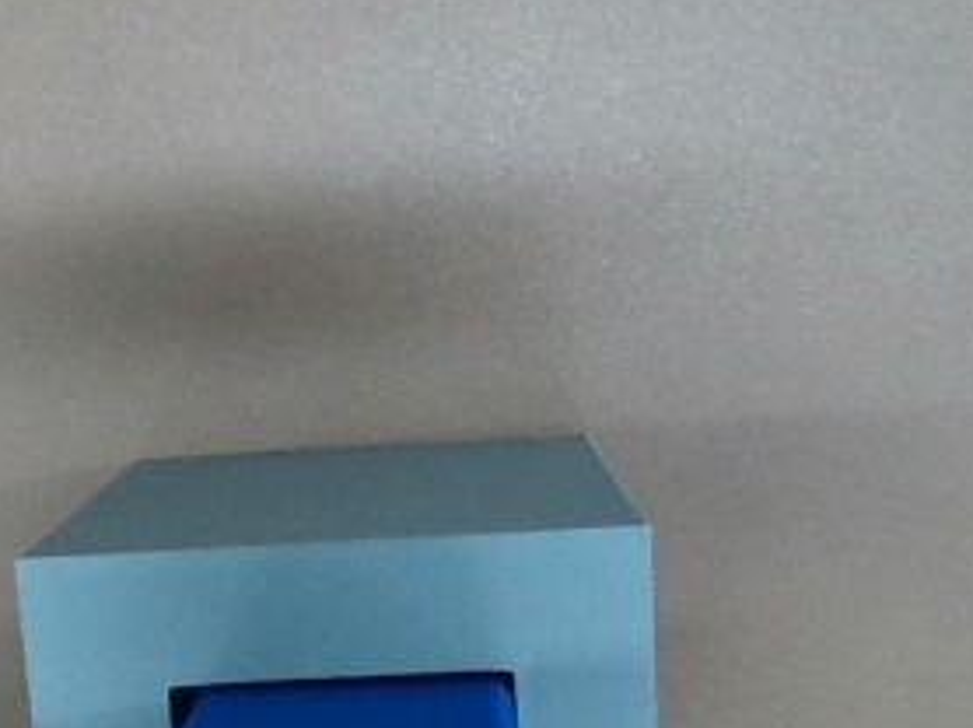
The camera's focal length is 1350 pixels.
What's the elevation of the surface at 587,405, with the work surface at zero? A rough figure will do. 0.00 m
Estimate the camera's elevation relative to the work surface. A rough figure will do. 0.27 m
